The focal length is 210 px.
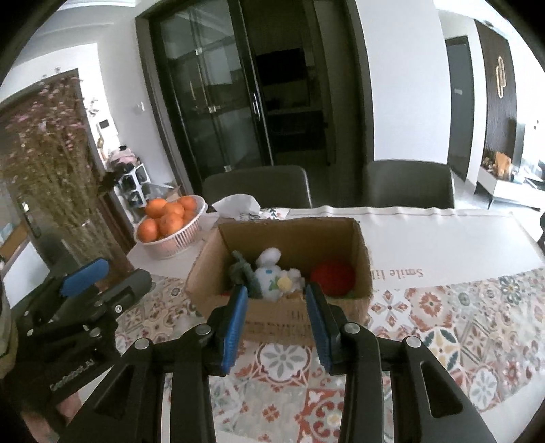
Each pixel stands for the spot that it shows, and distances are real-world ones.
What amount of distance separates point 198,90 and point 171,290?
1.472 meters

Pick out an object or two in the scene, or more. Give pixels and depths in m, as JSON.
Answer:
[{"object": "cardboard box", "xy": [211, 273], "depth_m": 0.323}, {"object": "red plush", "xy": [332, 276], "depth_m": 0.327}, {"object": "white plush", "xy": [271, 273], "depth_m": 0.349}, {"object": "dark green plush", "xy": [244, 273], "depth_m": 0.323}]

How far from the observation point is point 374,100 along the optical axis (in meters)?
0.978

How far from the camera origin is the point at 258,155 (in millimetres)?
1491

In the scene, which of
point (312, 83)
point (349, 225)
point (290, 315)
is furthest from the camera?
point (312, 83)

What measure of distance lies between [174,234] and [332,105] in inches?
53.45

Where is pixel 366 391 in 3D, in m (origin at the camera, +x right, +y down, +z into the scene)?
(0.025, 0.043, 0.042)

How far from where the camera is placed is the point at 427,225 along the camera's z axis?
47.0 cm

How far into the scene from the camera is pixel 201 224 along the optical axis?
2.107 feet

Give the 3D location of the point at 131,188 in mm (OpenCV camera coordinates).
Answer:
(-1274, -410, 1509)

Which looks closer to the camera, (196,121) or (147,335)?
(147,335)

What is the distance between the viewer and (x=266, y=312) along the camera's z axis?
241 millimetres

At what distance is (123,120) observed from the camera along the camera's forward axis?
1.296 m

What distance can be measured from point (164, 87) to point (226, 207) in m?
1.488

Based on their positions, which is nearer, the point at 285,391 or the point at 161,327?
the point at 285,391

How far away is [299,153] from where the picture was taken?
5.076 feet

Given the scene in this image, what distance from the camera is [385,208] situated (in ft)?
1.833

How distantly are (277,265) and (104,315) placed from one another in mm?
320
